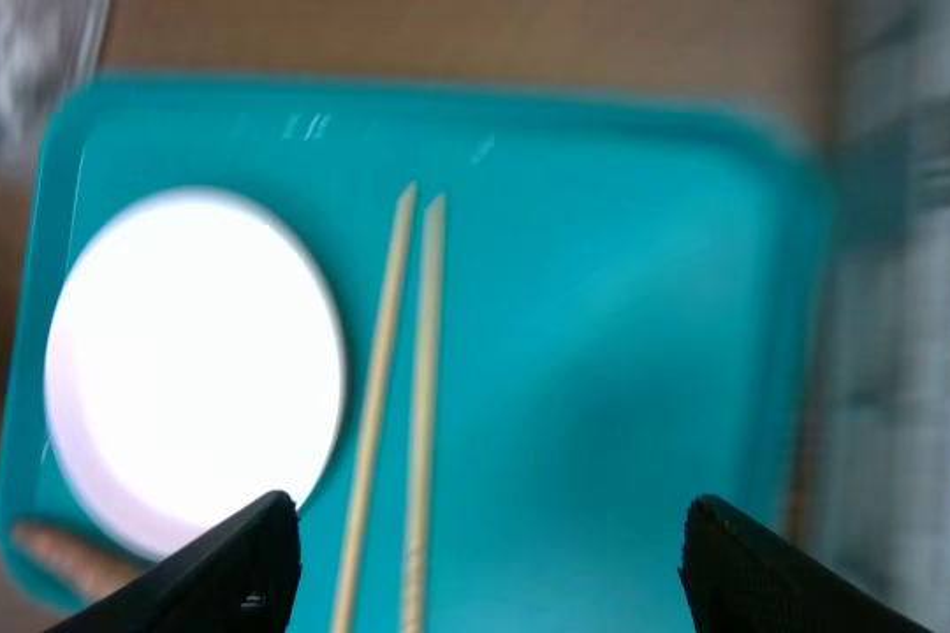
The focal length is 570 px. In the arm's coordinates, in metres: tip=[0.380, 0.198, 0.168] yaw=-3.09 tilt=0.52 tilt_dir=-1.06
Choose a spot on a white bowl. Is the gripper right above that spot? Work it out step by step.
White bowl: pixel (196, 366)
Spot straight below the gripper: (583, 401)
Error right in the image: about -0.211 m
Error up in the image: about 0.012 m
Image right, in the arm's axes = (cos(yaw), sin(yaw)) = (cos(-3.09), sin(-3.09)) = (-0.999, -0.052)
Image up, in the arm's axes = (-sin(yaw), cos(yaw)) = (0.052, -0.999)
Move = error right * image right + error up * image up = -0.211 * (-0.999, -0.052) + 0.012 * (0.052, -0.999) = (0.211, -0.001) m
Goal = tip + move = (0.380, 0.198) + (0.211, -0.001) = (0.591, 0.197) m
Distance to move = sqrt(0.211^2 + (-0.001)^2) = 0.211 m
Lined up (within 0.02 m)? 0.211 >= 0.02, so no
